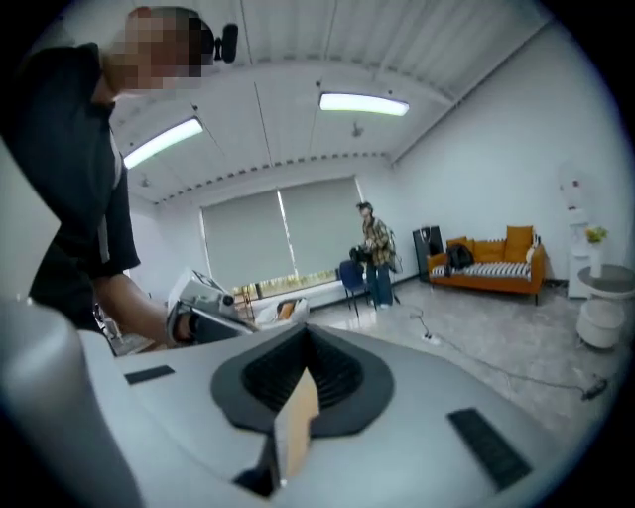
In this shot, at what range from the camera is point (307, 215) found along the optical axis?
3.056 meters

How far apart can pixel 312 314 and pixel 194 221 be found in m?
3.134

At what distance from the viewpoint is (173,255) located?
260.5 centimetres

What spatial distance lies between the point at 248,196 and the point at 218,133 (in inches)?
57.31

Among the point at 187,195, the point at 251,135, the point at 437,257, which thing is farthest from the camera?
the point at 187,195

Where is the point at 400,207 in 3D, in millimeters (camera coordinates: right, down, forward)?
(2093, -1023, 3099)

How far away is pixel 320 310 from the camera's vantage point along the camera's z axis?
296.4cm

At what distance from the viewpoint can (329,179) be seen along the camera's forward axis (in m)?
3.082

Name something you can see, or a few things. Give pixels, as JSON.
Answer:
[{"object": "orange sofa", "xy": [491, 263]}]

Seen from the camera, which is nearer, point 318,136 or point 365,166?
point 318,136

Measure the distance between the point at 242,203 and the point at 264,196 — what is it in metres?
0.484

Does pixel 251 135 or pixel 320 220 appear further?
pixel 320 220

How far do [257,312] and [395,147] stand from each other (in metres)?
4.668

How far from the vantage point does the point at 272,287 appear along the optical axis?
9.780 ft

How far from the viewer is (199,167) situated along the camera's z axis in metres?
2.037

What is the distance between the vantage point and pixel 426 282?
8.409ft

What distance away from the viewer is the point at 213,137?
61.83 inches

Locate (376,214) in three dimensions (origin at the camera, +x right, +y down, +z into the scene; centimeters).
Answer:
(145.8, -81.6, 308.8)
